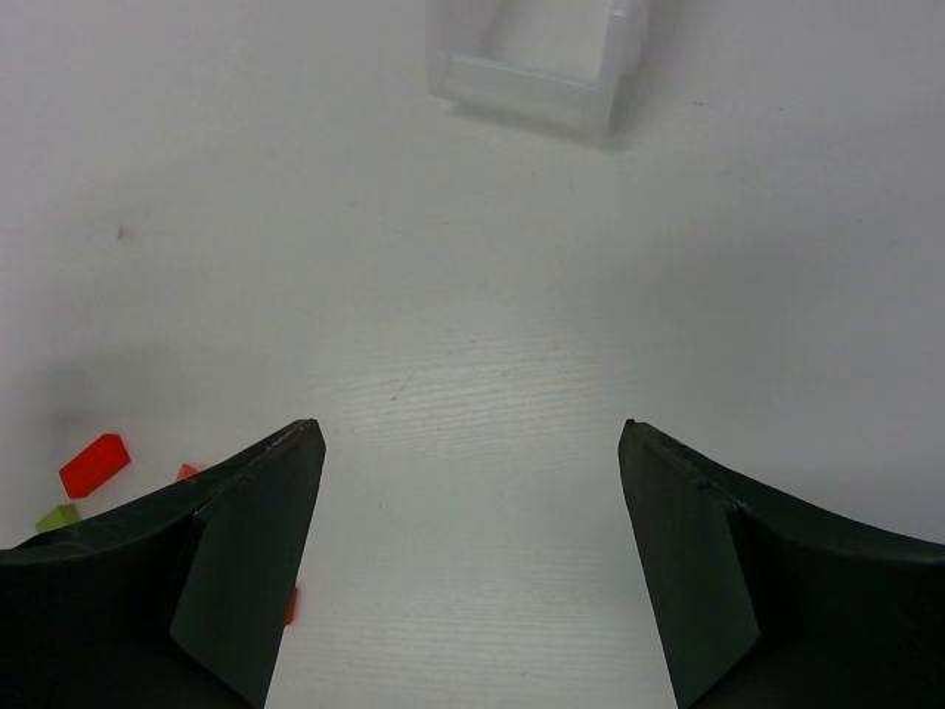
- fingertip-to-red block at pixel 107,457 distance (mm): 383
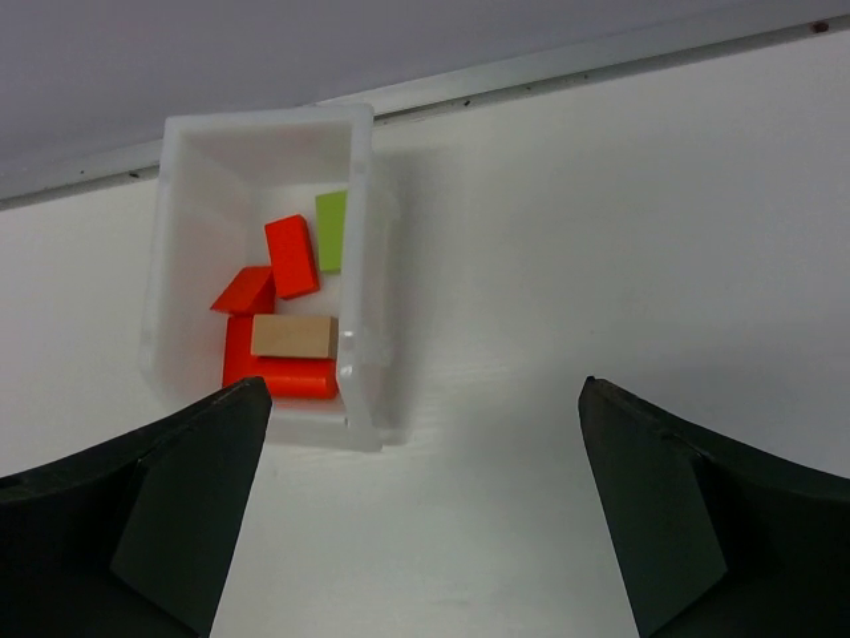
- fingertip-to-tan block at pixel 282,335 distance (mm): 179
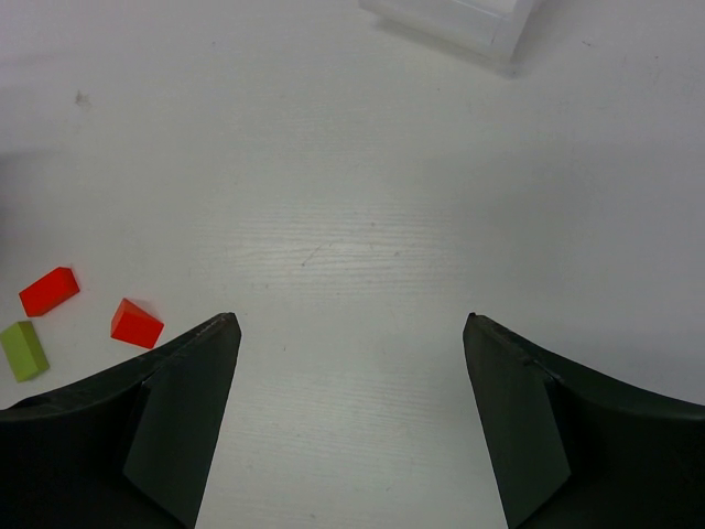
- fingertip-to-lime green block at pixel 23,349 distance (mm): 379
